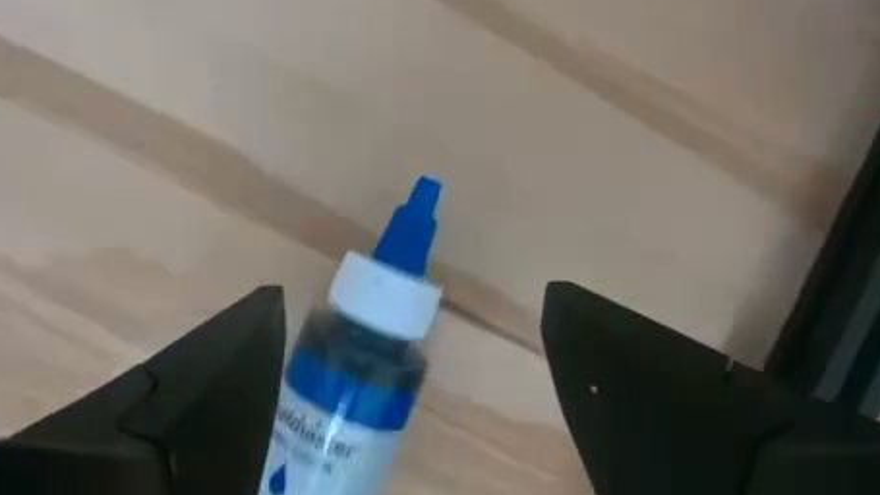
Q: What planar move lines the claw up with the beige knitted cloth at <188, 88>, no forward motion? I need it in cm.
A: This photo doesn't show any beige knitted cloth.
Q: Shift the hand to face the blue-capped bottle at <345, 368>: how much over and up or down? I need it in cm.
A: 1.5 cm to the left / 3.5 cm down
Q: i need the depth for the black frame rail
I need it in cm.
A: 17.3 cm
